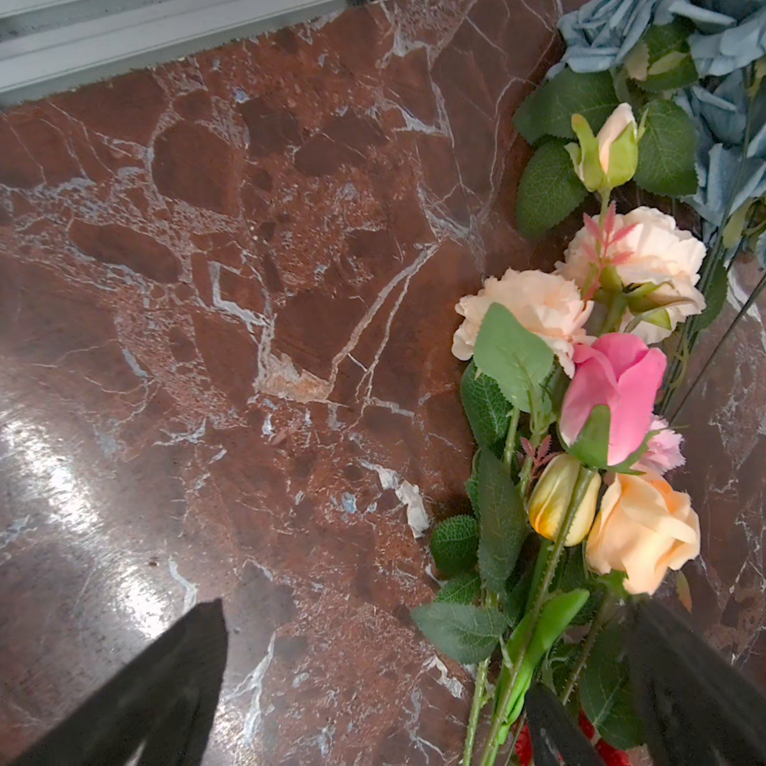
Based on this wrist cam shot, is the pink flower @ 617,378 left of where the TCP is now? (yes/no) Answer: no
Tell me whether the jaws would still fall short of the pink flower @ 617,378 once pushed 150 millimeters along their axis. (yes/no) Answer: no
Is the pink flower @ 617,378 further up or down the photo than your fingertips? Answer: up
